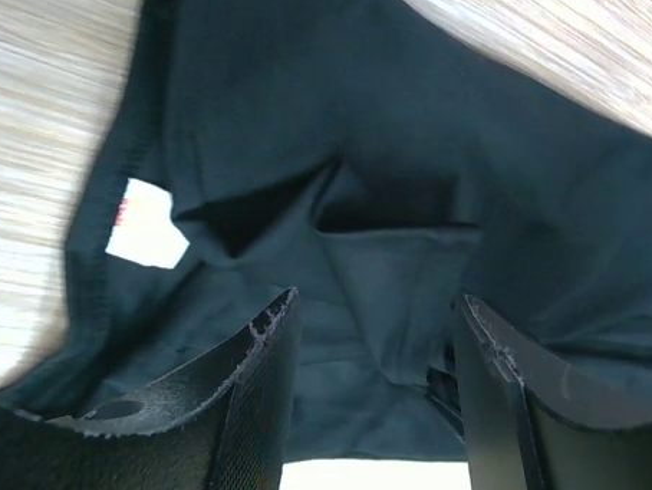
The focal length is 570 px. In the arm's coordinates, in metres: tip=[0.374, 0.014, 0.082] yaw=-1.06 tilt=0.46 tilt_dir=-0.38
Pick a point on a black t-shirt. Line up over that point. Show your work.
Black t-shirt: pixel (349, 157)
Going straight down, the gripper lands at: (319, 189)
Offset right in the picture ~ 0.012 m
Offset up in the picture ~ 0.008 m
Picture right, in the arm's axes = (cos(yaw), sin(yaw)) = (cos(-1.06), sin(-1.06)) = (0.489, -0.872)
Picture up, in the arm's axes = (-sin(yaw), cos(yaw)) = (0.872, 0.489)
Move = offset right * picture right + offset up * picture up = 0.012 * (0.489, -0.872) + 0.008 * (0.872, 0.489) = (0.013, -0.007) m
New position = tip + move = (0.374, 0.014) + (0.013, -0.007) = (0.387, 0.007) m
Distance to move = sqrt(0.013**2 + (-0.007)**2) = 0.015 m
Lined up before the move (within 0.02 m)? 0.015 < 0.02, so yes
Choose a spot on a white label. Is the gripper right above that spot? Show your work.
White label: pixel (144, 239)
Going straight down, the gripper lands at: (319, 189)
Offset right in the picture ~ -0.059 m
Offset up in the picture ~ -0.012 m
Picture right, in the arm's axes = (cos(yaw), sin(yaw)) = (cos(-1.06), sin(-1.06)) = (0.489, -0.872)
Picture up, in the arm's axes = (-sin(yaw), cos(yaw)) = (0.872, 0.489)
Move = offset right * picture right + offset up * picture up = -0.059 * (0.489, -0.872) + (-0.012) * (0.872, 0.489) = (-0.039, 0.046) m
New position = tip + move = (0.374, 0.014) + (-0.039, 0.046) = (0.335, 0.060) m
Distance to move = sqrt((-0.039)**2 + 0.046**2) = 0.060 m
Lined up (within 0.02 m)? 0.060 >= 0.02, so no
